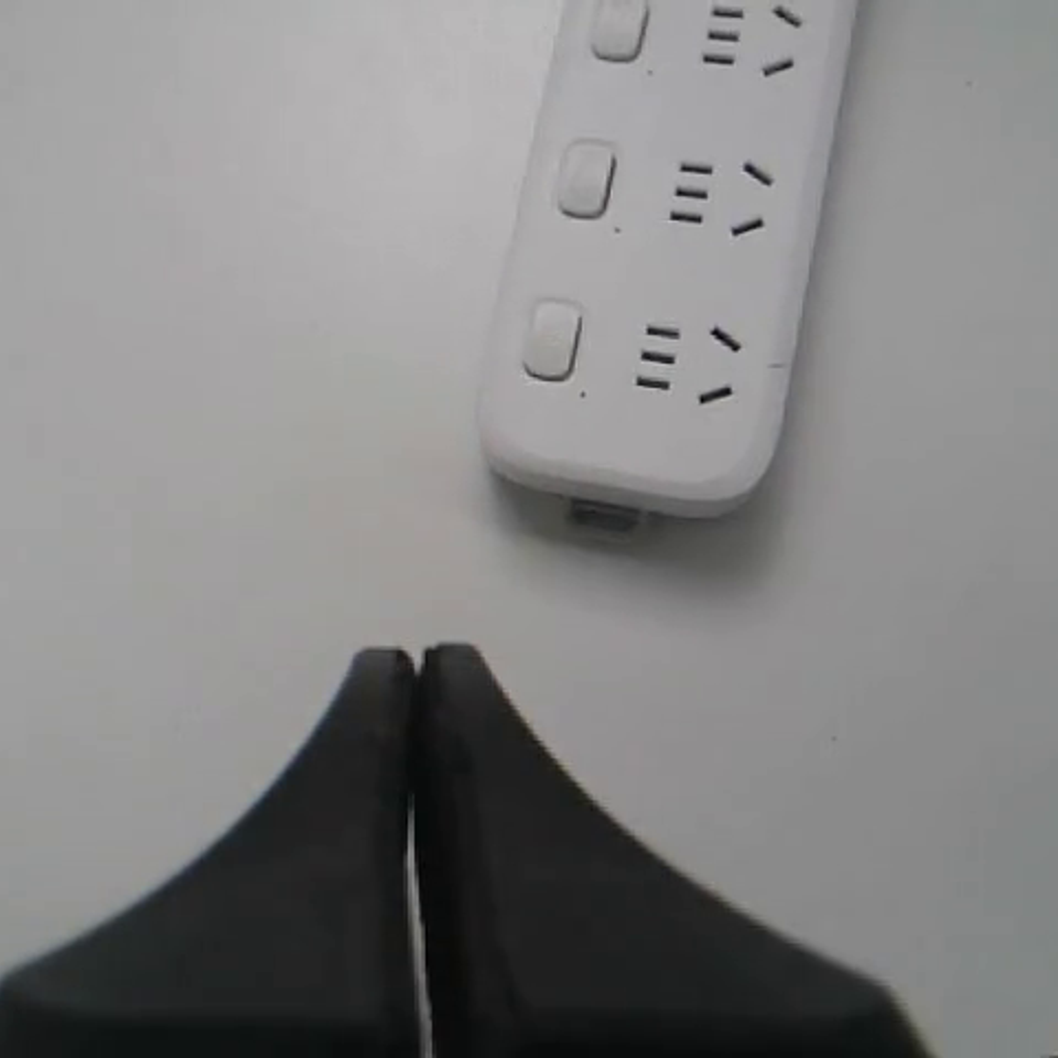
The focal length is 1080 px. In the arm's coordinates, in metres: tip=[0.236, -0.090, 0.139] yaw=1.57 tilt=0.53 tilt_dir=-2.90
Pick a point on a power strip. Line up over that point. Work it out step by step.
Power strip: pixel (646, 320)
Where the gripper would land: (505, 701)
Error right in the picture ~ 0.036 m
Error up in the picture ~ 0.090 m
Picture right, in the arm's axes = (cos(yaw), sin(yaw)) = (cos(1.57), sin(1.57)) = (0.001, 1.000)
Picture up, in the arm's axes = (-sin(yaw), cos(yaw)) = (-1.000, 0.001)
Move = error right * picture right + error up * picture up = 0.036 * (0.001, 1.000) + 0.090 * (-1.000, 0.001) = (-0.090, 0.036) m
Target = tip + move = (0.236, -0.090) + (-0.090, 0.036) = (0.146, -0.054) m
Length of the move = sqrt((-0.090)**2 + 0.036**2) = 0.097 m
Already lined up (within 0.02 m)? 0.097 >= 0.02, so no
